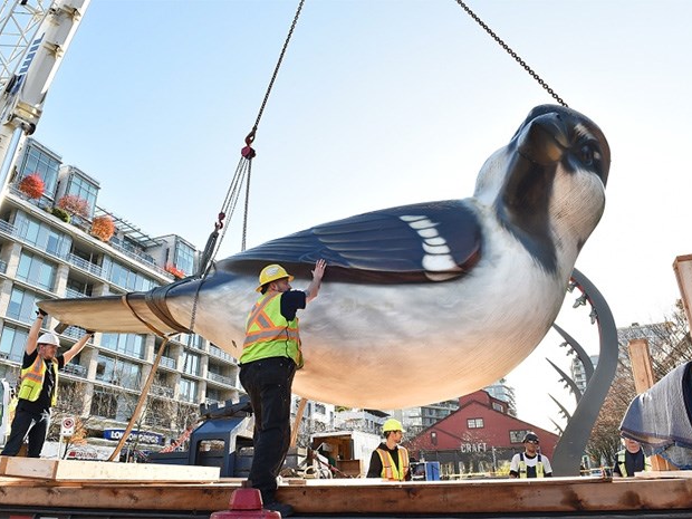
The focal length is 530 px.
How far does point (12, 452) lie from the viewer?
4479 mm

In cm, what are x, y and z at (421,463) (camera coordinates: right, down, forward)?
(204, 553, 1424)

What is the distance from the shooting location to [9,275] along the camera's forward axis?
110 ft

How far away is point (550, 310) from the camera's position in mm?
3114

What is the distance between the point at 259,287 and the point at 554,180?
191cm

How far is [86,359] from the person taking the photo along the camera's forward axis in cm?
3723

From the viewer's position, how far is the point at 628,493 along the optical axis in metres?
2.00

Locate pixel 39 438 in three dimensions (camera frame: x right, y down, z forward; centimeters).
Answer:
(-298, 174, 512)

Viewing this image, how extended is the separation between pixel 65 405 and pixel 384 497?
34.7m

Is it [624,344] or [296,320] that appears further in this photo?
[624,344]

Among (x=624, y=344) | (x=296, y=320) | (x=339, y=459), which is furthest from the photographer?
(x=624, y=344)

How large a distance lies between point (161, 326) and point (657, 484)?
10.7 ft

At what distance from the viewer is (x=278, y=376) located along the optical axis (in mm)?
2770

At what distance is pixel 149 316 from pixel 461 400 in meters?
65.4

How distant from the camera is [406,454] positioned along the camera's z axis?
599cm

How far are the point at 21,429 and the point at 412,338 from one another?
3.92 m

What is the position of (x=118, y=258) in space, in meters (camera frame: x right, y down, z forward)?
(-18.55, -0.08, 43.07)

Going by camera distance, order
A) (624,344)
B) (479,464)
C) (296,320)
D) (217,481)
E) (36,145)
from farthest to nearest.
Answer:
(479,464) → (36,145) → (624,344) → (217,481) → (296,320)

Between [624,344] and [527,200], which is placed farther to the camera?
[624,344]

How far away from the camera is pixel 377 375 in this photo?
9.74ft

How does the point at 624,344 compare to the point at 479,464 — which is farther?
the point at 479,464

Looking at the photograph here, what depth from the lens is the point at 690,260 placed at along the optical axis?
2.47 m

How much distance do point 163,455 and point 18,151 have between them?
6.73 m
